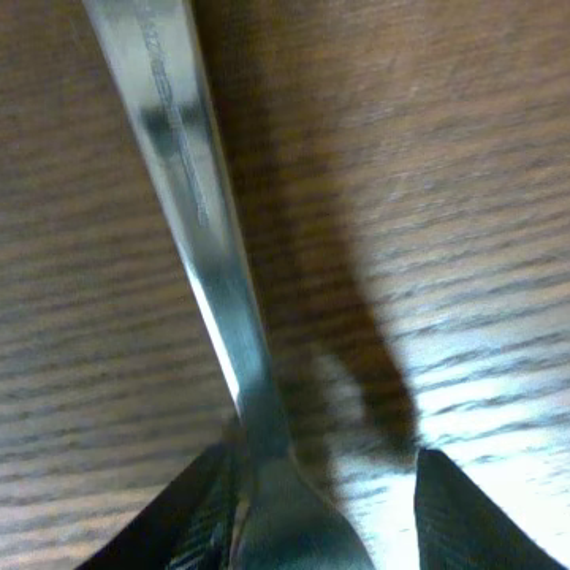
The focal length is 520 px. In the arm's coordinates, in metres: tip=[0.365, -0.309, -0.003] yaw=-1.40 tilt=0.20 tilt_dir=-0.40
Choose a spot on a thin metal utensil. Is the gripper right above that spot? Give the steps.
Thin metal utensil: pixel (296, 535)
Where the gripper would land: (315, 463)
Gap right in the image ~ -0.004 m
Gap up in the image ~ -0.012 m
Image right, in the arm's axes = (cos(yaw), sin(yaw)) = (cos(-1.40), sin(-1.40)) = (0.170, -0.985)
Image up, in the arm's axes = (-sin(yaw), cos(yaw)) = (0.985, 0.170)
Move = gap right * image right + gap up * image up = -0.004 * (0.170, -0.985) + (-0.012) * (0.985, 0.170) = (-0.013, 0.002) m
New position = tip + move = (0.365, -0.309) + (-0.013, 0.002) = (0.352, -0.307) m
Distance to move = sqrt((-0.013)**2 + 0.002**2) = 0.013 m
Lined up (within 0.02 m)? 0.013 < 0.02, so yes
